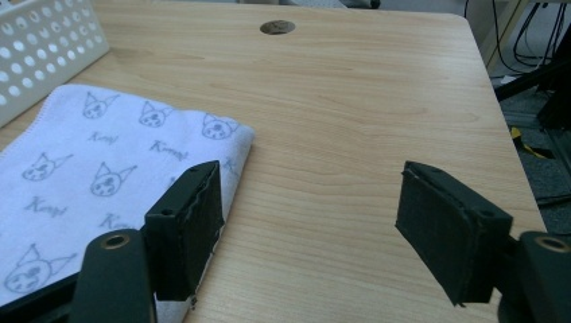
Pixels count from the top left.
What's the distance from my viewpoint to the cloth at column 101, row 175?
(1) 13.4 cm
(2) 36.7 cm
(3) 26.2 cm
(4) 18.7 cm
4

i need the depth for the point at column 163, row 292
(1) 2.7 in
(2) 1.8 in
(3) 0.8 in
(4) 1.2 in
1

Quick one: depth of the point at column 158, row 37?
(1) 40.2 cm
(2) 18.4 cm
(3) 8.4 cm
1

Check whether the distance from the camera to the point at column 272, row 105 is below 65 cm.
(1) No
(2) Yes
2

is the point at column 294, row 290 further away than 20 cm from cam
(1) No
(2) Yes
1

